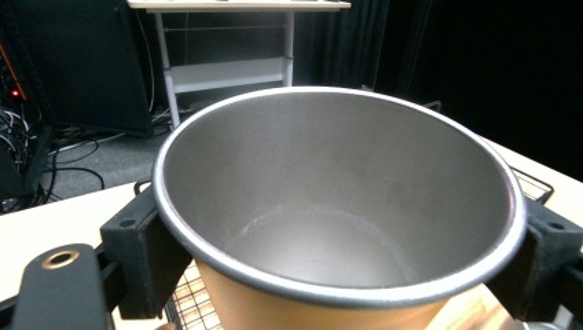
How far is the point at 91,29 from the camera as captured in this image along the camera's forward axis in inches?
49.26

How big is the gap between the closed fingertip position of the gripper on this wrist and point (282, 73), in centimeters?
185.2

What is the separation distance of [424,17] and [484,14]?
0.763ft

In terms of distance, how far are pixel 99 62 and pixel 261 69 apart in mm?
833

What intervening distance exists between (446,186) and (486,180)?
13mm

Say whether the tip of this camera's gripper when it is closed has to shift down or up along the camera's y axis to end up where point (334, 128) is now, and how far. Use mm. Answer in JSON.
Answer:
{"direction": "up", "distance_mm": 20}

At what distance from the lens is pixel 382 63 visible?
58.87 inches

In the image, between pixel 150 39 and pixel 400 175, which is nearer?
pixel 400 175

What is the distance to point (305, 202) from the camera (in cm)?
11.5

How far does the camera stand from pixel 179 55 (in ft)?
5.472

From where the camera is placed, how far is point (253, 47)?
1.864 m

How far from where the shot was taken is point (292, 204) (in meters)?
0.114

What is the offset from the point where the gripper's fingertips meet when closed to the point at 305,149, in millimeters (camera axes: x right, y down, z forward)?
(-5, -13, -10)

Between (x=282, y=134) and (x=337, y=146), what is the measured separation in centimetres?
1.9

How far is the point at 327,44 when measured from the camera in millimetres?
2357

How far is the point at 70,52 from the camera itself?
4.350ft

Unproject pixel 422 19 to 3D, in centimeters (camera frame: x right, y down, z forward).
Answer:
(57.3, -63.6, 129.6)

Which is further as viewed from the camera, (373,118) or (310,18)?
(310,18)

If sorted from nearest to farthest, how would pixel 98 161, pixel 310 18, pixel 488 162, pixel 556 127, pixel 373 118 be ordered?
pixel 488 162
pixel 373 118
pixel 556 127
pixel 98 161
pixel 310 18

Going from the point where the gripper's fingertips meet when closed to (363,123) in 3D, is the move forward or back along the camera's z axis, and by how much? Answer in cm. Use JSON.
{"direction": "back", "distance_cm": 1.7}

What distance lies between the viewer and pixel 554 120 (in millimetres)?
1018

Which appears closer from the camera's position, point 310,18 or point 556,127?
point 556,127

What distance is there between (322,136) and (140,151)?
1649 mm

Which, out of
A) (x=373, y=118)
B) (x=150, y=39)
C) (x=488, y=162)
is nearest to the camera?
(x=488, y=162)

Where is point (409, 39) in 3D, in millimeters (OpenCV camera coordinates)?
(547, -589, 1385)

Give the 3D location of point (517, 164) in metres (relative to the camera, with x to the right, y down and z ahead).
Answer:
(0.370, -0.002, 0.485)

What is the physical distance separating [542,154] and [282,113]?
133.4 cm
